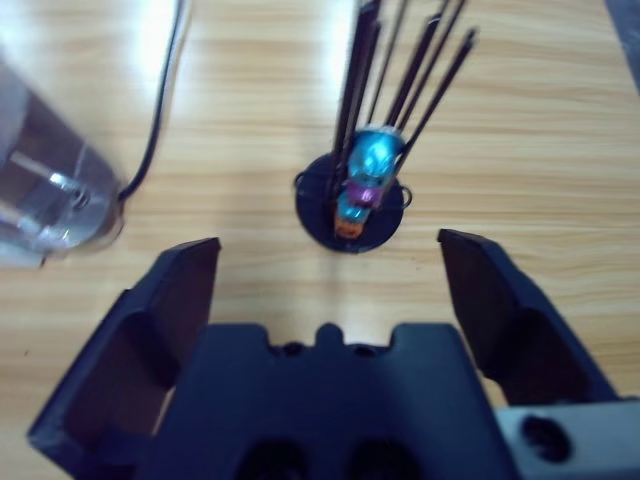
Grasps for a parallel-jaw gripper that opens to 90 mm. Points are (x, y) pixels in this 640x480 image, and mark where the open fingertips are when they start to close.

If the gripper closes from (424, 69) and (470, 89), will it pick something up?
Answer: Yes

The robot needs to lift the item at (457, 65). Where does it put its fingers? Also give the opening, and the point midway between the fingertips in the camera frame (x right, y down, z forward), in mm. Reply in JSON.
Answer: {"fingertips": [[416, 103], [444, 118]], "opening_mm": 29, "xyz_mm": [92, -130, 269]}

